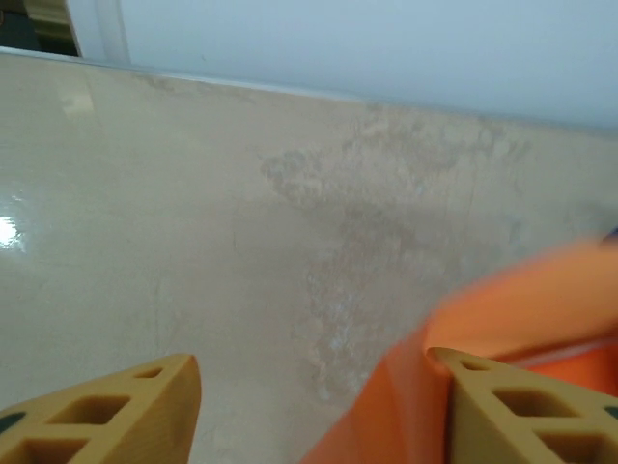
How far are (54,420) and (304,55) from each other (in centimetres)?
54.8

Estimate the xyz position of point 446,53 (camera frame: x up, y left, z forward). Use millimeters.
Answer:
(255, -206, 542)

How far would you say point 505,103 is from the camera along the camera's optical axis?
0.617 m

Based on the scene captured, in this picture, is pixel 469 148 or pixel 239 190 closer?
pixel 239 190

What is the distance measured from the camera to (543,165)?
49.9 cm

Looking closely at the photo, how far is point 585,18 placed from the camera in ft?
1.686

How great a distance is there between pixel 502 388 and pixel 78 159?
39.5 cm

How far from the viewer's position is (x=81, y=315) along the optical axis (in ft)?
0.893

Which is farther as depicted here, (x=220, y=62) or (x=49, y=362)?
(x=220, y=62)

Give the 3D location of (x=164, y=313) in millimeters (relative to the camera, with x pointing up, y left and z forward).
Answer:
(-64, 107, 285)

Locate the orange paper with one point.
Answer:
(483,319)

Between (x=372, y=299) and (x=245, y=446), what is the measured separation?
0.151 meters

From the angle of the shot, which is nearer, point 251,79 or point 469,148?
point 469,148

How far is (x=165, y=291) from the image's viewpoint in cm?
29.6

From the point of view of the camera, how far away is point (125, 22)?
48.8 cm

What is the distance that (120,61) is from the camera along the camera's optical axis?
52.9 cm

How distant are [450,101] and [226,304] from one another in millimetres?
505

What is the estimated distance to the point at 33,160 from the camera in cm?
34.6
